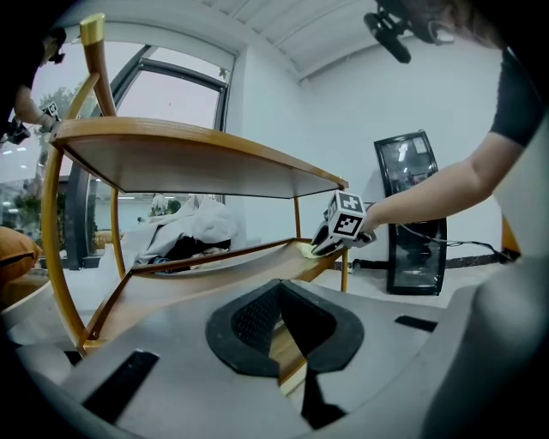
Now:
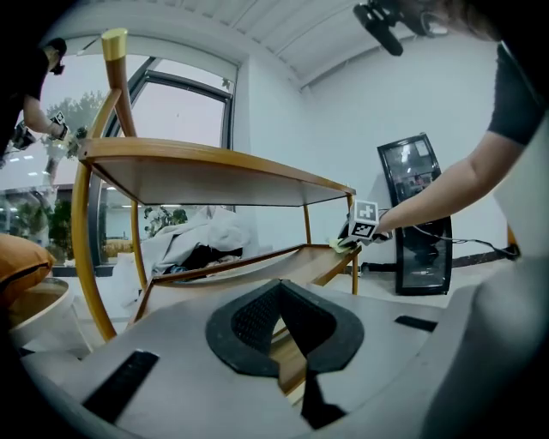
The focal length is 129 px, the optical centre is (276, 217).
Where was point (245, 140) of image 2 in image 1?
[238, 129]
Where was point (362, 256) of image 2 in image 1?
[353, 253]
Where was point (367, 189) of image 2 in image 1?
[362, 184]
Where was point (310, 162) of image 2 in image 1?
[305, 155]
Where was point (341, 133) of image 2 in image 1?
[338, 127]
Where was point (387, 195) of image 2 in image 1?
[382, 192]
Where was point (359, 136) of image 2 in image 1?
[356, 131]
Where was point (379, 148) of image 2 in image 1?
[376, 143]
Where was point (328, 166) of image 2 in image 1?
[324, 160]
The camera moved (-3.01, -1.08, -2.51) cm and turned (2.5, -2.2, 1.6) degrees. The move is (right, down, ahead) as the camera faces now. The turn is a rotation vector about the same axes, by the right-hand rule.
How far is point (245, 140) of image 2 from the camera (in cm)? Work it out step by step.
Same point in image 1: (238, 129)
Lens distortion: too large to triangulate
Estimated depth: about 76.7 cm
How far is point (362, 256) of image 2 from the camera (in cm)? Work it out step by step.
Same point in image 1: (353, 253)
Lens distortion: too large to triangulate
Estimated depth: about 115.3 cm
